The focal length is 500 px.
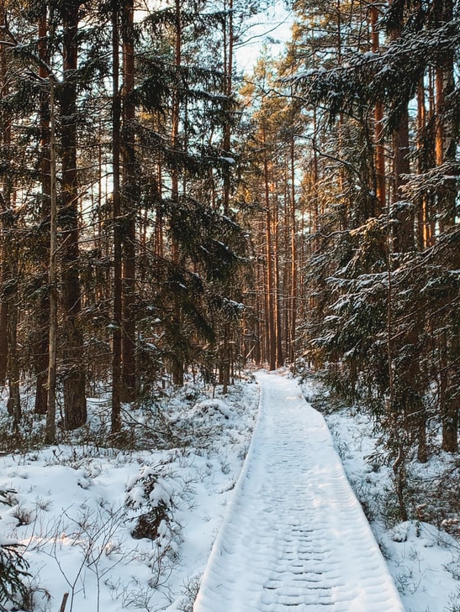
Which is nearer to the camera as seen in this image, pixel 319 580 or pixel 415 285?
pixel 319 580

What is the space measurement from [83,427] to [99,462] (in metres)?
2.76

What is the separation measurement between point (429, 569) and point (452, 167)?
5036mm

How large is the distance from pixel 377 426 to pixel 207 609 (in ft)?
17.4

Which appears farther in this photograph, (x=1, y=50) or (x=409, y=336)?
(x=1, y=50)

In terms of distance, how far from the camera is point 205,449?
10741 mm

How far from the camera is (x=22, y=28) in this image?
16.1m

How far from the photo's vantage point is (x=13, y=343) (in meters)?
11.4

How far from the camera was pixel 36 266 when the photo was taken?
452 inches

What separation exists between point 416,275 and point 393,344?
1349mm

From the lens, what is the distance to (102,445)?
10.1 meters

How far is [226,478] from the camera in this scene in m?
9.01

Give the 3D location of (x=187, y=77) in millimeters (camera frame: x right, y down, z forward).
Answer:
(-949, -5544, 12656)

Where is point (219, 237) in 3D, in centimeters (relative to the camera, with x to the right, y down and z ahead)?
(-20, -159, 1191)

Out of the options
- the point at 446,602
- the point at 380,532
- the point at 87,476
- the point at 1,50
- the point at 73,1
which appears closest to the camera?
the point at 446,602

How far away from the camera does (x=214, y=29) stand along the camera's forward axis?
50.1 ft

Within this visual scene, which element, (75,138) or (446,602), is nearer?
(446,602)

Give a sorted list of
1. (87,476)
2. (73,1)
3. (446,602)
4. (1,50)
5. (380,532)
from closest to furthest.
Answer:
(446,602) < (380,532) < (87,476) < (73,1) < (1,50)

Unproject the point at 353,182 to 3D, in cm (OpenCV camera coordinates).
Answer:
(341, -333, 1341)

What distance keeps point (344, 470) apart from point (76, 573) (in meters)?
5.19

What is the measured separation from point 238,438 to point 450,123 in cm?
849

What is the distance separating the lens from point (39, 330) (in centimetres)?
1118

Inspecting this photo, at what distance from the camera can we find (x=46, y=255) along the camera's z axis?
433 inches
